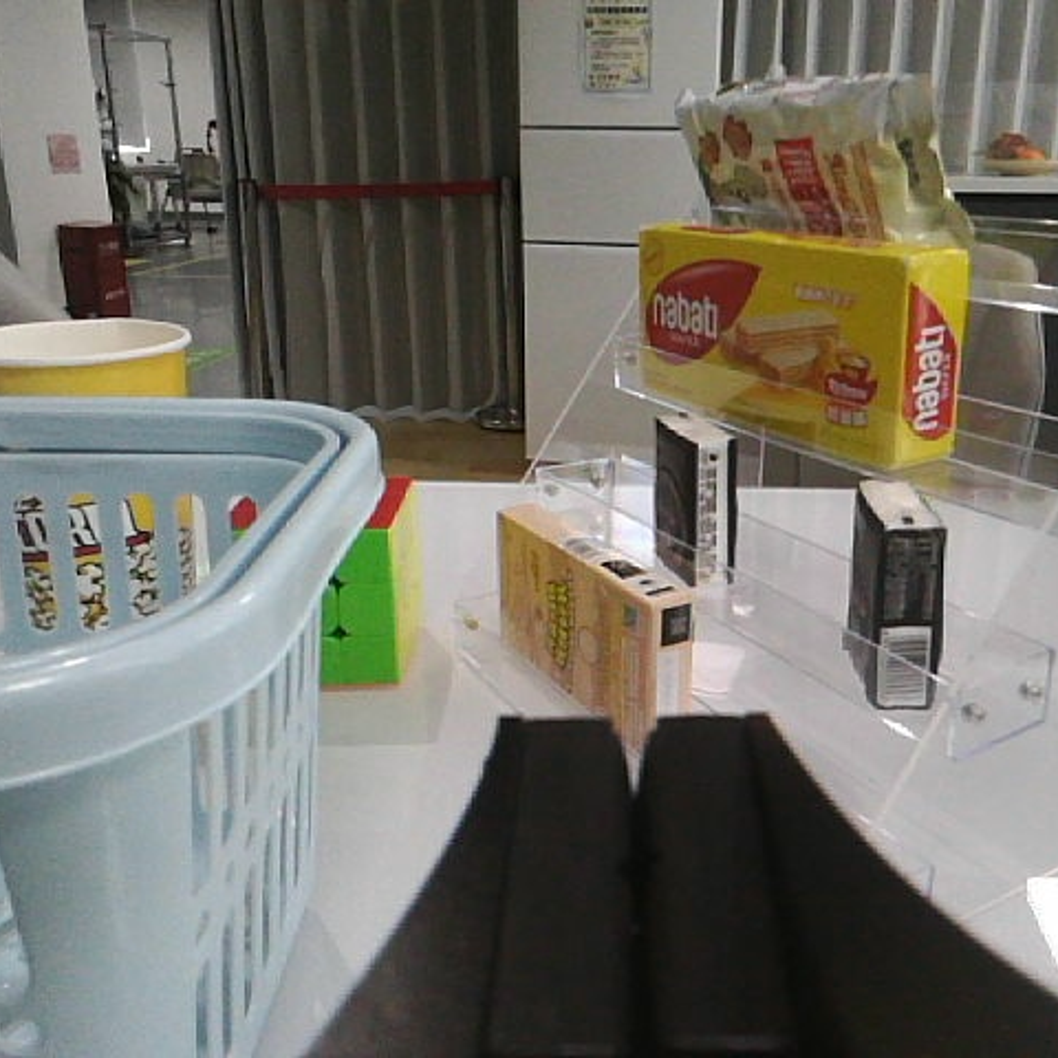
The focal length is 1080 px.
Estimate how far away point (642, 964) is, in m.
0.08
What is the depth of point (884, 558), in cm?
39.5
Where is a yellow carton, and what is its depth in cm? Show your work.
Location: (821, 340)
Edges: (788, 436), (807, 234)
Size in pixels = sqrt((807 - 788)^2 + (436 - 234)^2) = 203 px
Real size ≈ 9.4 cm
Depth = focal length * real size / size in pixels = 1080 * 9.4 / 203 = 50.0 cm
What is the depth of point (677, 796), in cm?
10.1
